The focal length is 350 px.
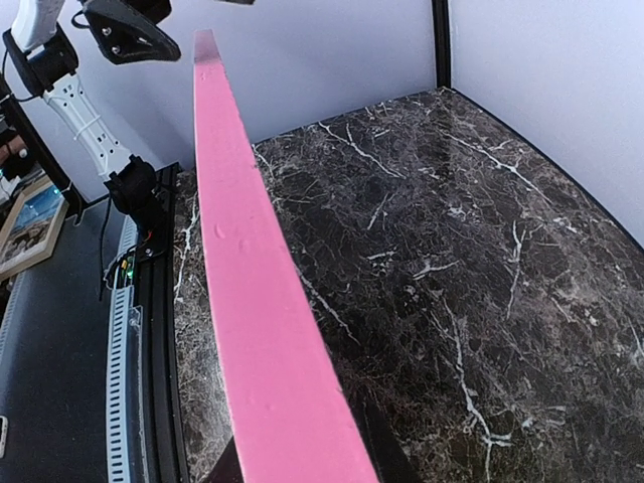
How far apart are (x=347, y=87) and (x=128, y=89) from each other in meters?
0.510

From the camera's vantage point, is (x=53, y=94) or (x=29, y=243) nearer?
(x=53, y=94)

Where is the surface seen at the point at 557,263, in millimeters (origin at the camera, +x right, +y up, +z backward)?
(343, -29, -399)

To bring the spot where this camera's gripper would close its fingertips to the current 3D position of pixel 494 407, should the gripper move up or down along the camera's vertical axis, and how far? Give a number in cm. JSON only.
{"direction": "down", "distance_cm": 12.7}

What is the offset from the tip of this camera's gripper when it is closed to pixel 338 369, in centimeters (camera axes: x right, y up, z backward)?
(2.9, -9.6, -28.9)

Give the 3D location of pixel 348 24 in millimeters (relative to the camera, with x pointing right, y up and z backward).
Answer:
(80, 489, -667)

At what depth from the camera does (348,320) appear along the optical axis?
423mm

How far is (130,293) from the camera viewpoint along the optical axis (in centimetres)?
52.8

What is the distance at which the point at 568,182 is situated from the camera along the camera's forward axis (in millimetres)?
487

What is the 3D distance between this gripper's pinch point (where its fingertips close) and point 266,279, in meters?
0.047

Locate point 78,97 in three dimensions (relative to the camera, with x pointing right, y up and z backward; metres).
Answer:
(-0.375, 0.233, -0.431)

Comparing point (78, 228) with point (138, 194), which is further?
point (78, 228)

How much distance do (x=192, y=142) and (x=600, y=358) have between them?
2.853ft

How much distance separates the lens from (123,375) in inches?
16.64

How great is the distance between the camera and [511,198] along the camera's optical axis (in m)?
0.493

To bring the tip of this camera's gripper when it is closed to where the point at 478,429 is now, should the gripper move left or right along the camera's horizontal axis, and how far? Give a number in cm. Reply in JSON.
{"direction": "right", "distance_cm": 17.4}

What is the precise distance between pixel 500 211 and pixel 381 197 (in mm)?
195

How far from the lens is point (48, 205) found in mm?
802

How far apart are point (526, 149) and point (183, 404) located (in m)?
0.716

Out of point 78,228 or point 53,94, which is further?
point 78,228

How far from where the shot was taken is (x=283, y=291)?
0.075 meters

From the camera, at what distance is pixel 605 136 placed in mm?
397

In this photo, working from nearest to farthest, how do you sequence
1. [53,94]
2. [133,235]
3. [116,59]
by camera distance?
[116,59]
[53,94]
[133,235]

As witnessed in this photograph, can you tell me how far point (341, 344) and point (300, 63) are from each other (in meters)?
0.608

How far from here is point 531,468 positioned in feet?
0.829

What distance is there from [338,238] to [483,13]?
1.890ft

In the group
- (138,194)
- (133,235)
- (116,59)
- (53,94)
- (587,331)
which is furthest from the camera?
(133,235)
